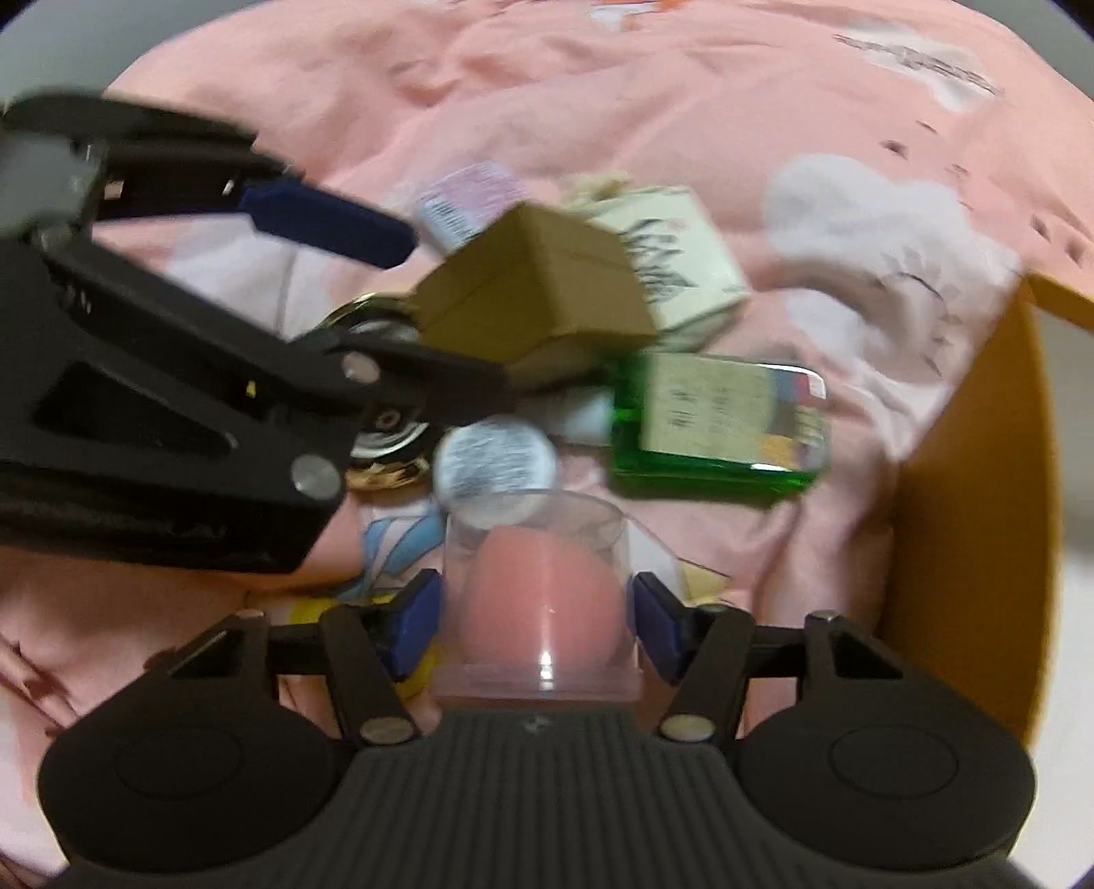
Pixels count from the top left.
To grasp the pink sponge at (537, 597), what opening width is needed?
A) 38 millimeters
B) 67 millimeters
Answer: A
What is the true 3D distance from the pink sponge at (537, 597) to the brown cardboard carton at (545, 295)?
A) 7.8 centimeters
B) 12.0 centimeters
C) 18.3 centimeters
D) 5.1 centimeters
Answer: A
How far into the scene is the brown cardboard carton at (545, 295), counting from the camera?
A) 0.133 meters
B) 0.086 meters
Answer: A
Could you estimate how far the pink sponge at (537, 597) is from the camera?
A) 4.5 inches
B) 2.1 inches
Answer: A
